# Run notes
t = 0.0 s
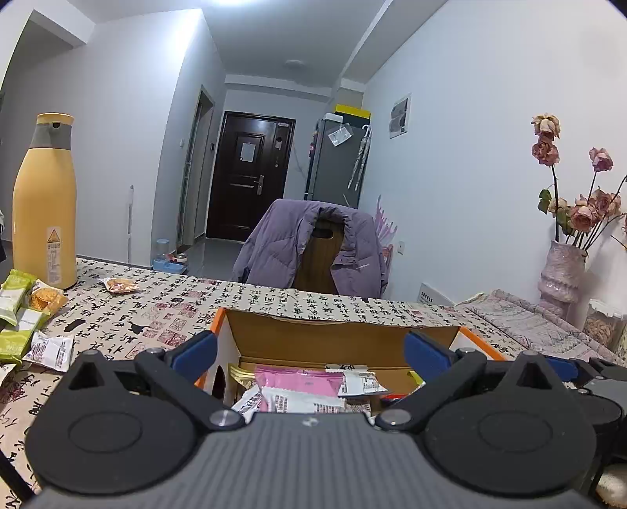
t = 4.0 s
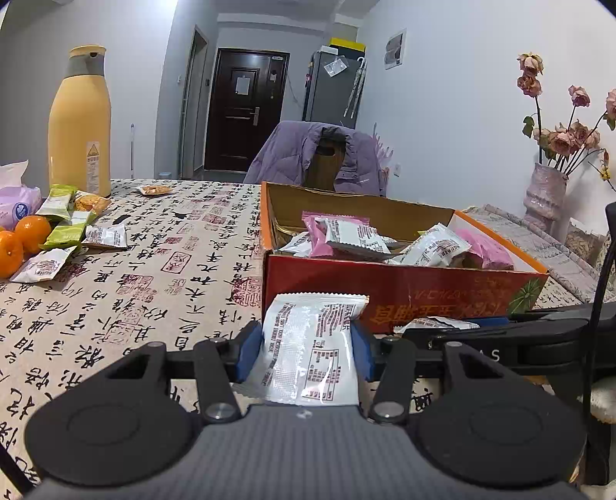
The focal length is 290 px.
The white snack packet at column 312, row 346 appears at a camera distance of 138 millimeters.
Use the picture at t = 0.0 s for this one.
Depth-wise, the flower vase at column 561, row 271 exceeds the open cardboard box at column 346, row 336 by 205 millimeters.
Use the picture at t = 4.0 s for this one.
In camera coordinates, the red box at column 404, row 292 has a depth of 217 millimeters.
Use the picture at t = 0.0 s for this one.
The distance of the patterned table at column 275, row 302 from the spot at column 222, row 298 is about 98 millimeters.
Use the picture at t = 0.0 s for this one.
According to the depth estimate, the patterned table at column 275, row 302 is 548 millimeters from the camera.
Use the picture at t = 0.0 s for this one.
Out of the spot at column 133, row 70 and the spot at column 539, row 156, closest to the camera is the spot at column 539, row 156.
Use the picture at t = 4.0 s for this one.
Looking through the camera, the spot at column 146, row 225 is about 372 millimeters away.
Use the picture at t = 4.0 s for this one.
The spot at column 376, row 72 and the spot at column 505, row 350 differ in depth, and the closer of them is the spot at column 505, row 350.
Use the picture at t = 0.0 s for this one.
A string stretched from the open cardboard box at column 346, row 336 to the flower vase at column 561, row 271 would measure 647 millimeters.
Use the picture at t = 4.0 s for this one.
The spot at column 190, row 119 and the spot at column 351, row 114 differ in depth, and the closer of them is the spot at column 351, row 114.
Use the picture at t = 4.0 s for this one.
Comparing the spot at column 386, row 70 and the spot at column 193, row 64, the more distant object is the spot at column 193, row 64.
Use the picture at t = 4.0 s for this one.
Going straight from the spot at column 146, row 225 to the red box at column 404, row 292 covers 353 millimeters.
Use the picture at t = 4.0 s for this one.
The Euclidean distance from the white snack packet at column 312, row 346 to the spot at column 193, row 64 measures 4169 millimeters.
